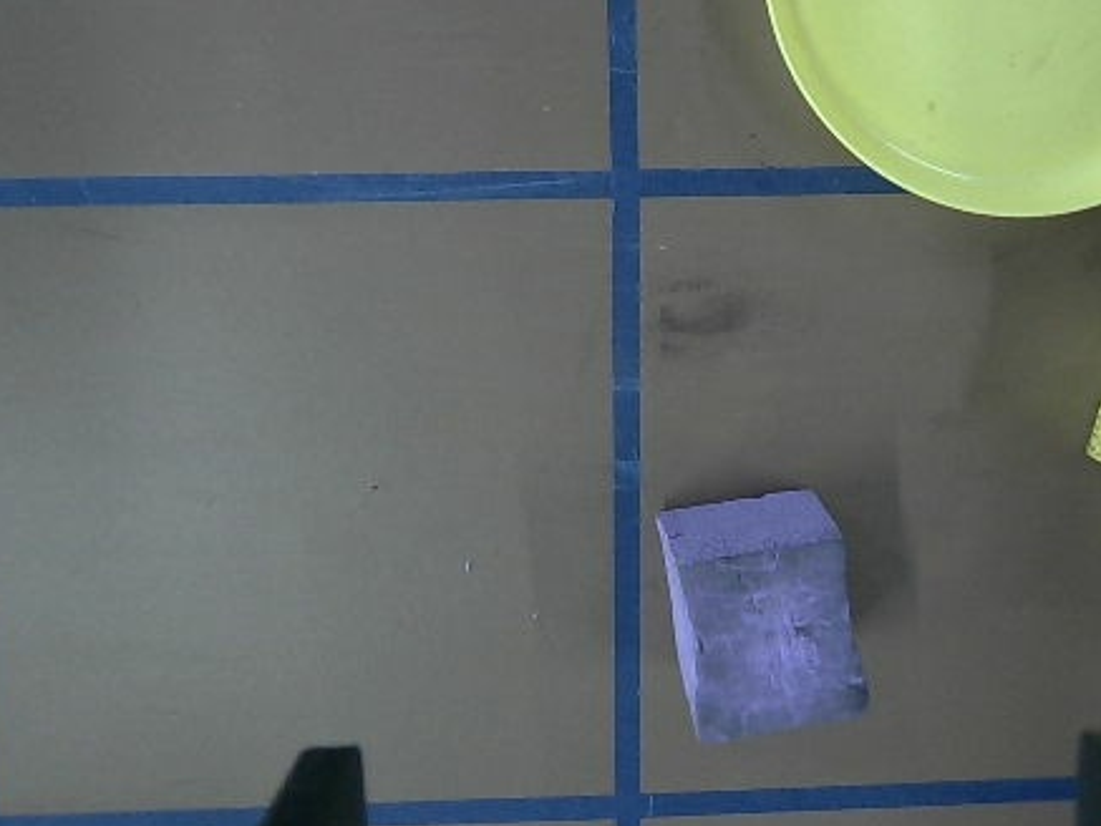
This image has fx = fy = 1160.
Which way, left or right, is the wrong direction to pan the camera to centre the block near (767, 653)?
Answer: Left.
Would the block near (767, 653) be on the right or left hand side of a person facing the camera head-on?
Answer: Left.
